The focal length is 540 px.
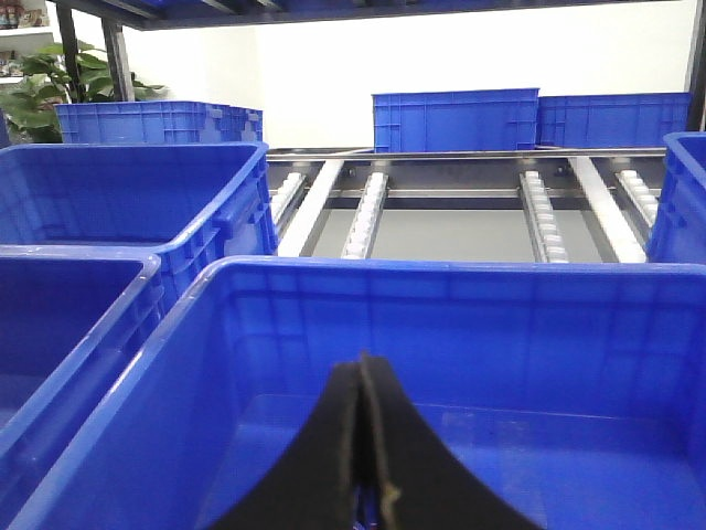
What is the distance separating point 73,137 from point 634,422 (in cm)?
154.5

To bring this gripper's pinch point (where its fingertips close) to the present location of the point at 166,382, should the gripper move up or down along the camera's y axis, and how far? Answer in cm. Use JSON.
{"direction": "down", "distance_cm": 6.2}

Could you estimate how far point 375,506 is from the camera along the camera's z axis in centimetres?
8.3

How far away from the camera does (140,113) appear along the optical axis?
147.6 centimetres

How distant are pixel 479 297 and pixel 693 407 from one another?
19.6cm

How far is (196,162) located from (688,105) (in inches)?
58.64

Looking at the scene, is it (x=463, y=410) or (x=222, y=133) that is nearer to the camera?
(x=463, y=410)

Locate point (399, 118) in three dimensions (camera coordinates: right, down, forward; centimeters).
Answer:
(13.4, -35.6, 144.7)

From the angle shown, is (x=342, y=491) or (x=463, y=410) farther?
(x=463, y=410)

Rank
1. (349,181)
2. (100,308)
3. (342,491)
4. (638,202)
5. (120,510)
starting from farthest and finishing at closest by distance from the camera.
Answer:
(349,181) > (638,202) > (100,308) > (120,510) > (342,491)

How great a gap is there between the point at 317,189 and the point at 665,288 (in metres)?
0.674

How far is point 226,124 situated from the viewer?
1.709 m

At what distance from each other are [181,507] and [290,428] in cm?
12.9

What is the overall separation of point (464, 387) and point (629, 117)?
4.781 ft

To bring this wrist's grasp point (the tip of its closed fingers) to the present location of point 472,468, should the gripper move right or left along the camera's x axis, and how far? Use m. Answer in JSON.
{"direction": "right", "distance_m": 0.103}

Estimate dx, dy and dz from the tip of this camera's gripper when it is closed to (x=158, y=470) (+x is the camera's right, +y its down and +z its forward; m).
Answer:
(-0.137, 0.121, 0.268)

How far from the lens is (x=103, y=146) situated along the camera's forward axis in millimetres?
813

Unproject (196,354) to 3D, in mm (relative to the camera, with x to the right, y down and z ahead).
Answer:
(-124, 83, 444)

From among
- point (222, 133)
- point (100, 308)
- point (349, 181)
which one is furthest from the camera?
point (222, 133)

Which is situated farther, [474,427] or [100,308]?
[100,308]

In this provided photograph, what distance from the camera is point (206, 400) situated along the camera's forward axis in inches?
18.23

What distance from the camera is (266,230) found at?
785mm

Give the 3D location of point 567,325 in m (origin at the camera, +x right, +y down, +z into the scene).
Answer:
(0.185, 0.062, 0.464)

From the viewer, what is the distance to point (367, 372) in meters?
0.107

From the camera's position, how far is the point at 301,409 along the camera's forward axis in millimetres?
543

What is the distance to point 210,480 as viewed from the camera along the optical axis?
0.470m

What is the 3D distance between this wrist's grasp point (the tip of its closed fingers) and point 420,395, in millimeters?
431
